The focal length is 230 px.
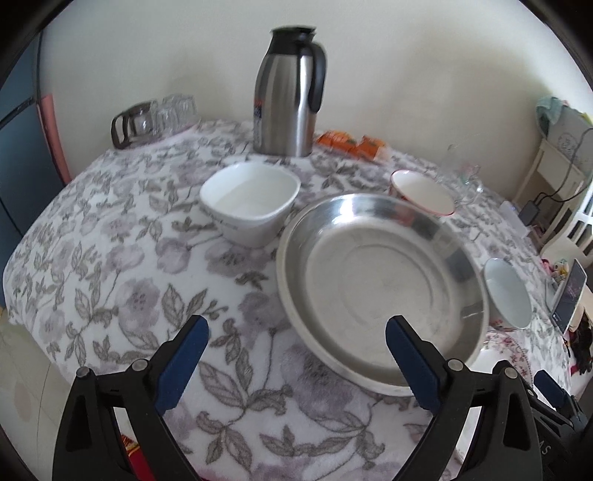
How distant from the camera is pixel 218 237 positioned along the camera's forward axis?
278 millimetres

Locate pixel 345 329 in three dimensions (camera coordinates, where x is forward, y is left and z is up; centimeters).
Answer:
(19.0, -4.4, -6.6)

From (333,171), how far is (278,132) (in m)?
0.127

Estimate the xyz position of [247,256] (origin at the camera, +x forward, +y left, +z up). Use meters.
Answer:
(0.264, 0.056, -0.002)

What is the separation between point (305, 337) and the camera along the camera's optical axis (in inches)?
5.86

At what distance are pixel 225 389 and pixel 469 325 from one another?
0.808ft

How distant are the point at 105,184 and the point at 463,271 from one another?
650 mm

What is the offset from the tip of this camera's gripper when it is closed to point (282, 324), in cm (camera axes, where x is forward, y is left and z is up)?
(8.4, 1.2, -3.3)

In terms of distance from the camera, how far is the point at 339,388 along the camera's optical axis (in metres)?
0.178

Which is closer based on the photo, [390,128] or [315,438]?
[315,438]

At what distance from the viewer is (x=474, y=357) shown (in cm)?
14.0

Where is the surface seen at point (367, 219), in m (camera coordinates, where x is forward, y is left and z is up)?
(0.273, -0.090, 0.044)

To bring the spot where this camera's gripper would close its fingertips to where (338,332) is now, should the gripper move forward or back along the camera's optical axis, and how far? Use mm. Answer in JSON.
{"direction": "forward", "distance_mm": 57}

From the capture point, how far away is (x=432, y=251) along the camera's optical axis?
0.820 feet

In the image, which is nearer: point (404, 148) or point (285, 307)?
point (285, 307)

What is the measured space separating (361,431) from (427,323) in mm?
124

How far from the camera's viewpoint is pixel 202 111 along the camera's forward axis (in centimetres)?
56.5

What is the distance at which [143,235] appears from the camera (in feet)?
0.881

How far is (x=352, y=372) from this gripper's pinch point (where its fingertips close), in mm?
59

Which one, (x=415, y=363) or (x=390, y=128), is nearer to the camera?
(x=415, y=363)

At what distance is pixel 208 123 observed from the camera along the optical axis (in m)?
0.550

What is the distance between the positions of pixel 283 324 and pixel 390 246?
15.4 centimetres

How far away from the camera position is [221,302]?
0.223 m

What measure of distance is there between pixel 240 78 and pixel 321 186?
0.441 metres

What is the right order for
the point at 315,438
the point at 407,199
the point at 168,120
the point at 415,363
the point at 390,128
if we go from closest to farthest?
the point at 415,363, the point at 315,438, the point at 407,199, the point at 168,120, the point at 390,128

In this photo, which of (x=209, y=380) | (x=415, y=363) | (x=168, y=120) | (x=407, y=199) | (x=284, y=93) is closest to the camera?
(x=415, y=363)

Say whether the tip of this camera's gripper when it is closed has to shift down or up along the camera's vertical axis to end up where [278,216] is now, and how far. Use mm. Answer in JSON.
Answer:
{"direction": "up", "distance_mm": 75}
